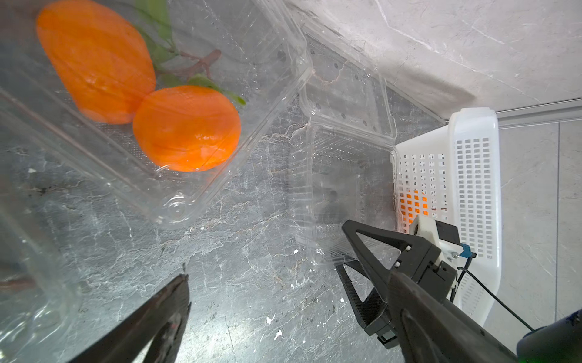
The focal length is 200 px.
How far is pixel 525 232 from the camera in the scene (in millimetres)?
459

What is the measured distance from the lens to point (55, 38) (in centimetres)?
9.5

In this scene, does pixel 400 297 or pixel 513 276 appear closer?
pixel 400 297

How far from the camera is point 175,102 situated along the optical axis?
0.387 ft

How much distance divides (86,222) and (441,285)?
0.929ft

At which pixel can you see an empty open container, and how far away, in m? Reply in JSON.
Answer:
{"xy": [346, 176], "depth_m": 0.305}

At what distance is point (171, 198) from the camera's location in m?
0.17

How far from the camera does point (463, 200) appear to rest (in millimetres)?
458

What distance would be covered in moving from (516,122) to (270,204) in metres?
0.61

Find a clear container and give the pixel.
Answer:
[259, 78]

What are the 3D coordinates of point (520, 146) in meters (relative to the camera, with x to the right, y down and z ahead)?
(0.539, -0.058, 0.475)

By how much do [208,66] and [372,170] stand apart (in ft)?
0.91

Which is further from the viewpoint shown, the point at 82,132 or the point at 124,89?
the point at 82,132

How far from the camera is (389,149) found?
0.37 meters

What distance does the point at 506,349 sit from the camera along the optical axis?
0.513 ft

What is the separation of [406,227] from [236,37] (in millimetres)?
372

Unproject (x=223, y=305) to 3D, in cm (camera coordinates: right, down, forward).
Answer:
(-6.6, 12.3, 20.2)

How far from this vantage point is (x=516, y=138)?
1.579ft

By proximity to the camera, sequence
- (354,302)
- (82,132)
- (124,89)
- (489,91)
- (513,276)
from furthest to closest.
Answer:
(513,276) → (489,91) → (354,302) → (82,132) → (124,89)
